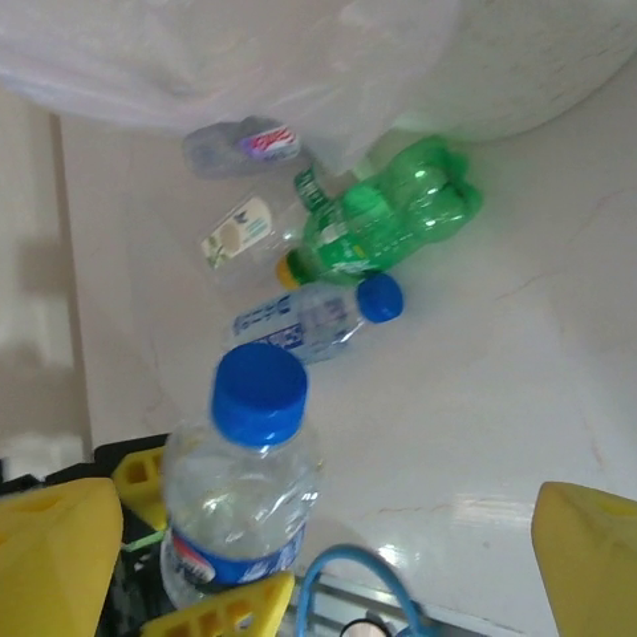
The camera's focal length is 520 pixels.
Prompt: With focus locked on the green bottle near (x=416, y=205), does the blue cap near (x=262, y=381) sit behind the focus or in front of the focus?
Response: in front of the focus

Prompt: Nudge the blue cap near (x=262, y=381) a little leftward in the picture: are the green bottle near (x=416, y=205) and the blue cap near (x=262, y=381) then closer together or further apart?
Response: further apart

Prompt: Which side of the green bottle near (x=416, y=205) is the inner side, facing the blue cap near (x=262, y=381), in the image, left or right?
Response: left

